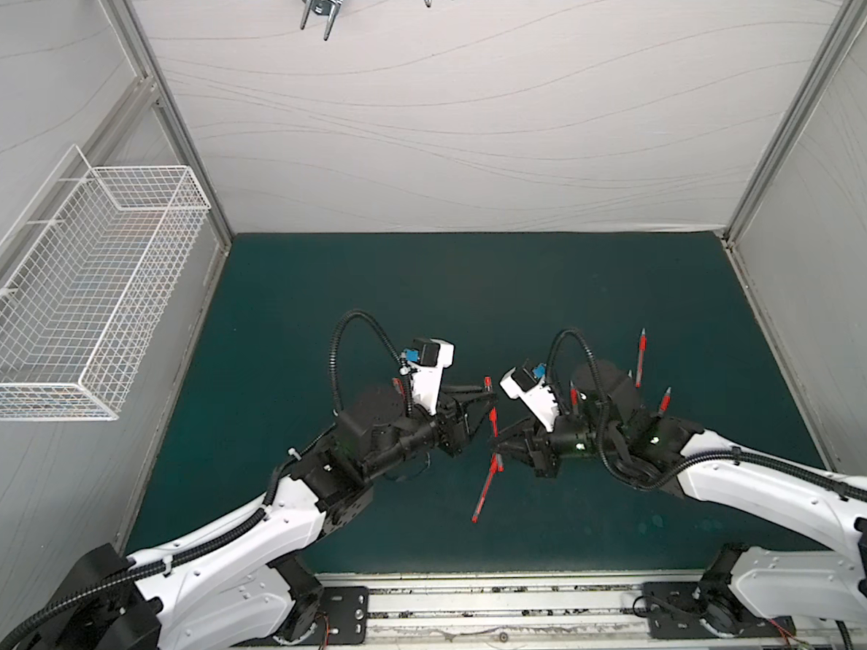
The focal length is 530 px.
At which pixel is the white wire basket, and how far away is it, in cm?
(65, 315), 70.0 cm
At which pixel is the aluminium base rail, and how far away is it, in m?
(409, 614), 0.765 m
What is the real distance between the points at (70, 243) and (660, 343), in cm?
99.8
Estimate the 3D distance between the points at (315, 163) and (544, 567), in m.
0.86
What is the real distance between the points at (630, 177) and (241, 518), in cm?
98.4
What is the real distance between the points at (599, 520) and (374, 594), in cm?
35.8
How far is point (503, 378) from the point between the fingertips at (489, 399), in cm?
4.5
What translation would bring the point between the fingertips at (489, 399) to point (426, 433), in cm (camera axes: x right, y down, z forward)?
-8.3, 2.6, -8.2
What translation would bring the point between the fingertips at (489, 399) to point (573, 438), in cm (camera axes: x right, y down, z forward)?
10.7, 3.7, -6.1
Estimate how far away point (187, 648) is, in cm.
49.9
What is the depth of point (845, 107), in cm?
93.1
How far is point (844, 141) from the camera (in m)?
0.93
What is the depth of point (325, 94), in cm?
99.9
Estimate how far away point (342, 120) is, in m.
1.04
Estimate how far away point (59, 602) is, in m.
0.43
